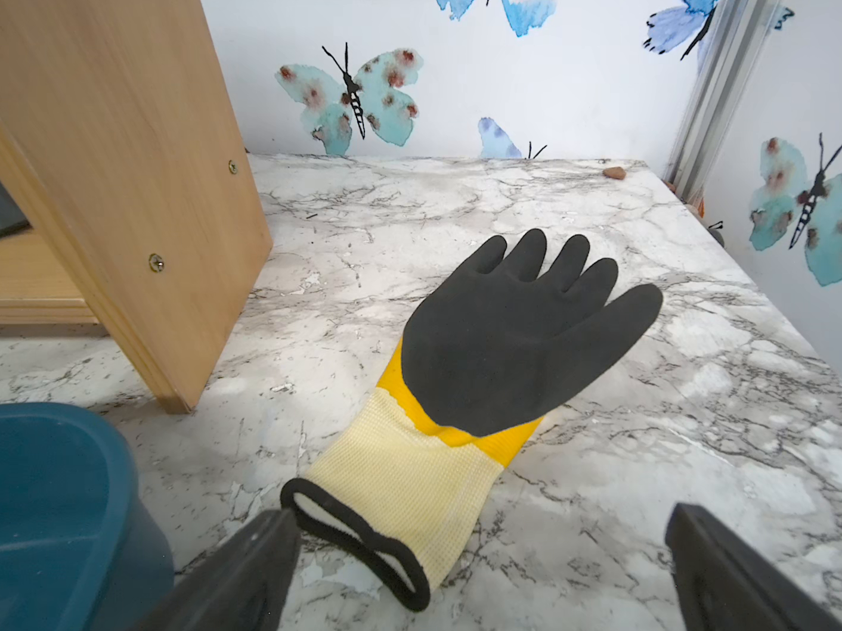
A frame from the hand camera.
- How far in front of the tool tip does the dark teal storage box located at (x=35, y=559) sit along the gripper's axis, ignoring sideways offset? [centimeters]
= 3.3
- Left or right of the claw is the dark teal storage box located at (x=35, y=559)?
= left
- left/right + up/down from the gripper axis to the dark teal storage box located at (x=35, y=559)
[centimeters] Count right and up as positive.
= -16.8, -6.3
